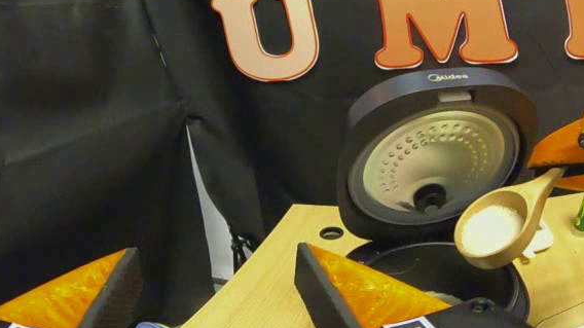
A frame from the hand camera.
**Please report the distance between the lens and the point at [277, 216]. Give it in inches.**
46.6in

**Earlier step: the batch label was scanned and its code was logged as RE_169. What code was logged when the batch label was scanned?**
RE_169

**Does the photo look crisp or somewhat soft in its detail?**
Somewhat soft

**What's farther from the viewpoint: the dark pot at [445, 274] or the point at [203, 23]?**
the point at [203, 23]

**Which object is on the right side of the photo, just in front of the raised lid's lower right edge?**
A wooden scoop

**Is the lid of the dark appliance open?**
Yes, the lid is raised open.

